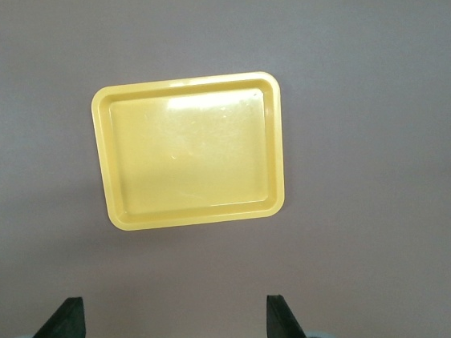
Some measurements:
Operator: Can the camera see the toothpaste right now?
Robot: no
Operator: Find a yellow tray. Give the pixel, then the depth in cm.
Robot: [190, 147], 58.7 centimetres
